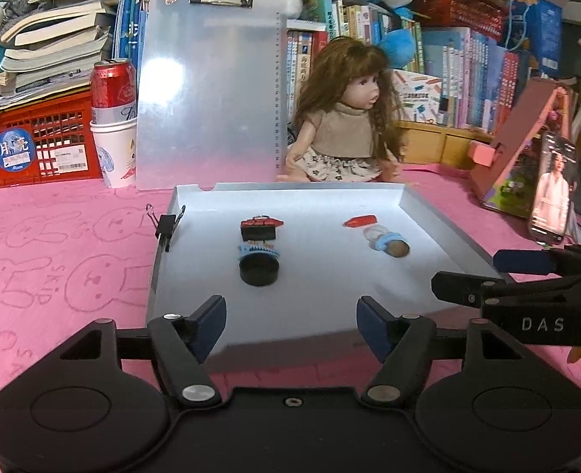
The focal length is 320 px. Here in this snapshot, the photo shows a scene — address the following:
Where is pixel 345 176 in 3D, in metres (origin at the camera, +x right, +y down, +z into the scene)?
(0.083, -0.090, 0.464)

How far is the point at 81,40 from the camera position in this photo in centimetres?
32.2

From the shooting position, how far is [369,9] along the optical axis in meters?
0.476

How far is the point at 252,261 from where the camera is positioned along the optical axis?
271mm

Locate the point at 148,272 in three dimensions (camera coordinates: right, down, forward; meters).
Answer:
(-0.128, 0.033, 0.264)

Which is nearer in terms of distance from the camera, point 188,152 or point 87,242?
point 87,242

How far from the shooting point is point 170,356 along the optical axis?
7.4cm

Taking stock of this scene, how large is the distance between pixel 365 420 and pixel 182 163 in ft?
1.387

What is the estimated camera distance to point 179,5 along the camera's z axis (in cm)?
36.1

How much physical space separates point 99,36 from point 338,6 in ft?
1.364

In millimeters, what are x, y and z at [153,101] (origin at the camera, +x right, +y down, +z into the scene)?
(-194, -189, 387)

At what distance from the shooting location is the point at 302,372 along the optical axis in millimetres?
196

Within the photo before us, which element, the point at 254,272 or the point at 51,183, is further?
the point at 51,183

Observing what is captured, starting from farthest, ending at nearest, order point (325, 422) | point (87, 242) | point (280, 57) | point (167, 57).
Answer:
point (280, 57) > point (167, 57) > point (87, 242) > point (325, 422)

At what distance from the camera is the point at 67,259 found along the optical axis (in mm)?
261

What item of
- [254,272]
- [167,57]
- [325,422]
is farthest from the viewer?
[167,57]

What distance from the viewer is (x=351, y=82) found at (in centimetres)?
40.1

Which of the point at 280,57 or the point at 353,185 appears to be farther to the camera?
the point at 280,57

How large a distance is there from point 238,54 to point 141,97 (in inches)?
6.25

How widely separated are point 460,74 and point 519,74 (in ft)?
0.712

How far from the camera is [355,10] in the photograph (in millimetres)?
473

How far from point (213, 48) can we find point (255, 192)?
9.53 inches

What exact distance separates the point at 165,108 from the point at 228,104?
92mm
